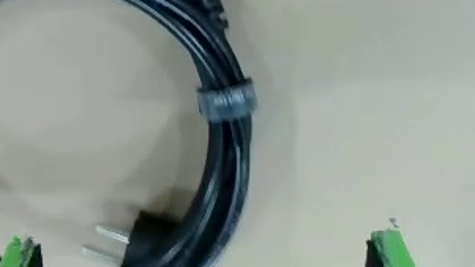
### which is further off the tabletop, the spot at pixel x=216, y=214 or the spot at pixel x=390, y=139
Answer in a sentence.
The one that's higher is the spot at pixel x=216, y=214.

